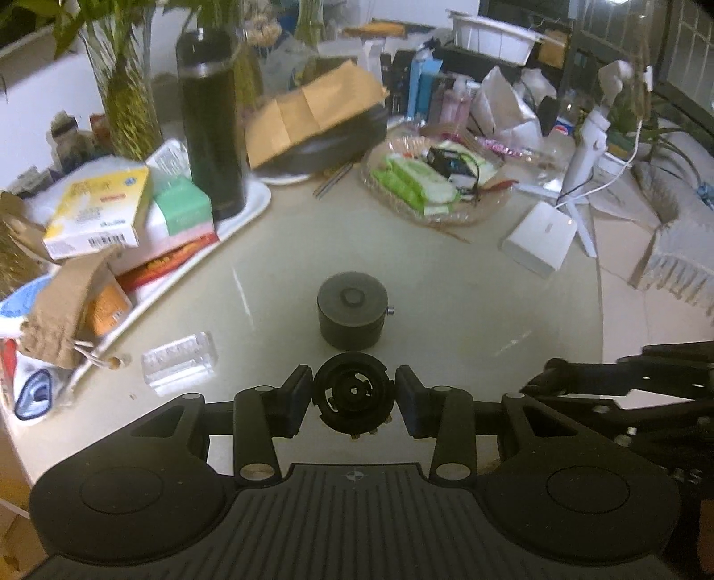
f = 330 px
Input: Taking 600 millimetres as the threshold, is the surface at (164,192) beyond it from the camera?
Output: no
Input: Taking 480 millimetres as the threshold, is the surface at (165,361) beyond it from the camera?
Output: no
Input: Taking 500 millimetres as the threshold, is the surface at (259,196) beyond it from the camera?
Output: no
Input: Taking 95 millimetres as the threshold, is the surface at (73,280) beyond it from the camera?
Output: yes
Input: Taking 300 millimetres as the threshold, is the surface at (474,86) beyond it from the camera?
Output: yes
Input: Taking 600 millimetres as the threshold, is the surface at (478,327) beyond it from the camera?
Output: no
